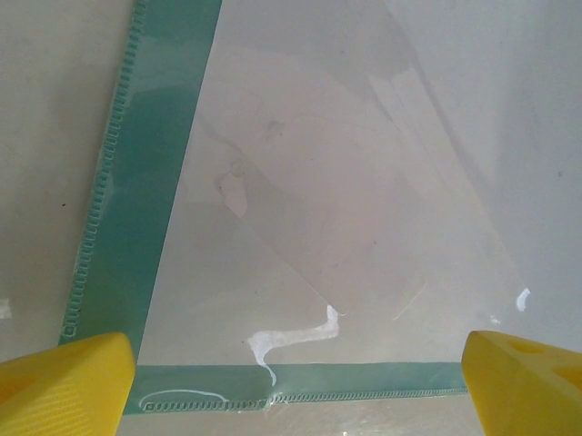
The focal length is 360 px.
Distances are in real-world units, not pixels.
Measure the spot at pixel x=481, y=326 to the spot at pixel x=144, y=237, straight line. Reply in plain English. About 0.167 meters, straight-line.
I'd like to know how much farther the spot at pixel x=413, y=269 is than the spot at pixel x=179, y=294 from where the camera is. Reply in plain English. 0.038 meters, approximately.
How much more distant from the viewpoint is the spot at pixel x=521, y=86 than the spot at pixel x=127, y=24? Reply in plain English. 0.059 meters.
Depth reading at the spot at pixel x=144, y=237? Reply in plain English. 0.104 meters from the camera.
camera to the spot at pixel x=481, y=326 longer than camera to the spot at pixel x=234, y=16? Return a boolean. True
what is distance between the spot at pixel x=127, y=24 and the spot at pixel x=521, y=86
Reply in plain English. Close to 0.149 meters.
